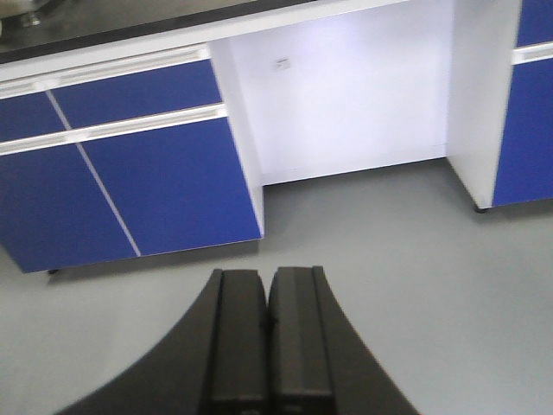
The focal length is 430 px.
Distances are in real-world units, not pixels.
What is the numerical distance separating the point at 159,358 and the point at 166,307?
1.26 meters

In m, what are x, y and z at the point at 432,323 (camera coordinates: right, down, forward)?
(0.400, 0.331, 1.047)

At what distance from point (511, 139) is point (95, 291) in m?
1.29

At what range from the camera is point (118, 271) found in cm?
142.3

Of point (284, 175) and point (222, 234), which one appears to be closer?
point (222, 234)

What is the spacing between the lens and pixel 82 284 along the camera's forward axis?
1.41 metres

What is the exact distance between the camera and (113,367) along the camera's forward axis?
1.13 metres

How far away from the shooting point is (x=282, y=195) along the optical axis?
5.126ft

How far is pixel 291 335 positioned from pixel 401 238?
4.174 ft

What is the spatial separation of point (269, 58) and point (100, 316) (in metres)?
0.93

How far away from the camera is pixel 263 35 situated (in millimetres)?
1252

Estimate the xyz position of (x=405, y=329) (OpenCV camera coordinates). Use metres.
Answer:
(0.335, 0.346, 1.048)

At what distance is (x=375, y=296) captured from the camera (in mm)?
1139

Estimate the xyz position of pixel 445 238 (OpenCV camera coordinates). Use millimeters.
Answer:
(518, 145, 1255)

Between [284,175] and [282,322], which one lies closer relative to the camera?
[282,322]

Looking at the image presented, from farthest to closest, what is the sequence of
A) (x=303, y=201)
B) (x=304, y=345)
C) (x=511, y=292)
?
(x=303, y=201) > (x=511, y=292) > (x=304, y=345)

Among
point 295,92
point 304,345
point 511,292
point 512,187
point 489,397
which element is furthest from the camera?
point 295,92

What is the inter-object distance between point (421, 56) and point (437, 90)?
5.34 inches

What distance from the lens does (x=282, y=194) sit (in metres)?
1.57

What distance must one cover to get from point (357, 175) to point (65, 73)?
1.02m

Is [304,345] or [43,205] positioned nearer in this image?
[304,345]

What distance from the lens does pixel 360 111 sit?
55.32 inches

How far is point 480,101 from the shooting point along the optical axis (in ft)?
3.76
